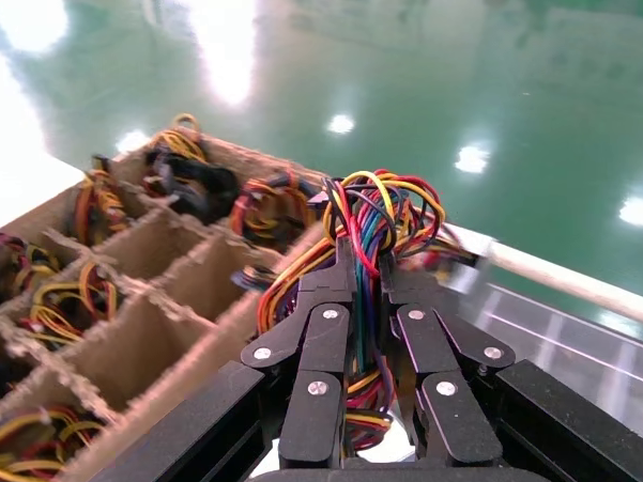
measured depth of the point at <103, 321>: 410 millimetres
measured depth of the point at <25, 172>: 860 millimetres
measured depth of the point at <42, 252>: 461 millimetres
measured depth of the point at <47, 221>: 472 millimetres
measured depth of the point at <70, 281>: 426 millimetres
measured depth of the point at <57, 284>: 406 millimetres
